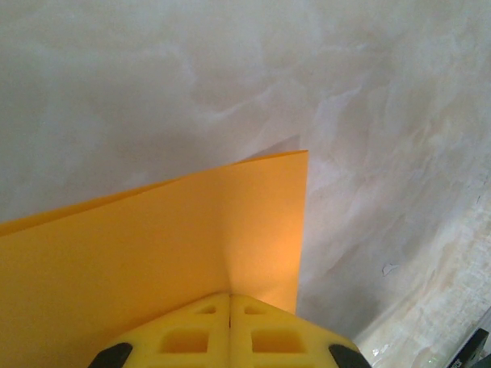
[request] How distant is the orange sheet @ (x=68, y=277) from the gripper fingertips? A rough figure will do. Answer in a sentence.
[reply] The gap from the gripper tips to the orange sheet @ (x=68, y=277) is around 5 cm.
